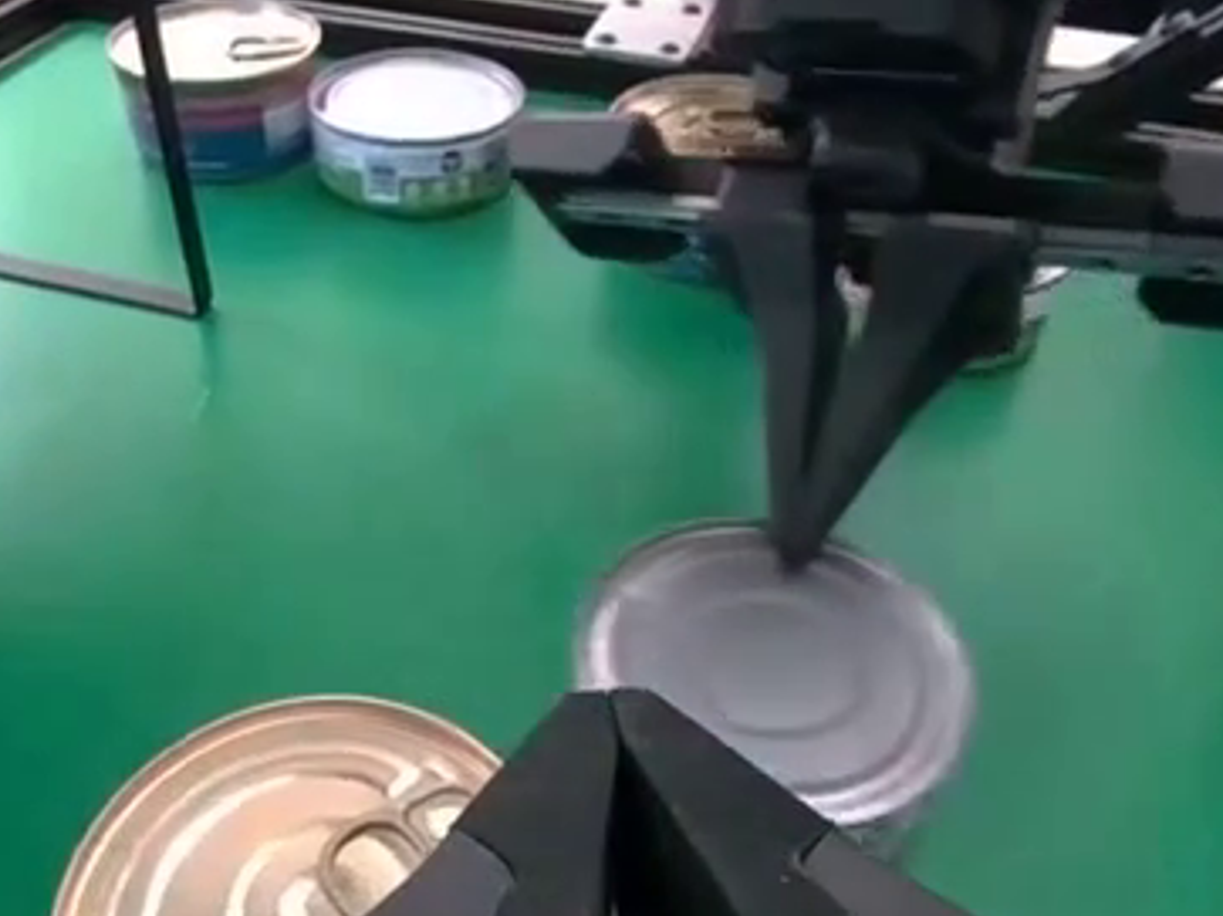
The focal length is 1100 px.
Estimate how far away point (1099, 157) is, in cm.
23.8
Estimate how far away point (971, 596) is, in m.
0.294
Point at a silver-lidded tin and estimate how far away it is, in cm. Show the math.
Location: (805, 660)
Opposite edges: (619, 563), (961, 756)
Span in pixels = √((961 - 619)² + (756 - 563)²) = 393 px
Real span ≈ 8.8 cm
Distance = focal length × real span / span in pixels = 1100 × 8.8 / 393 = 24.6 cm
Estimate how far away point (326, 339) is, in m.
0.370
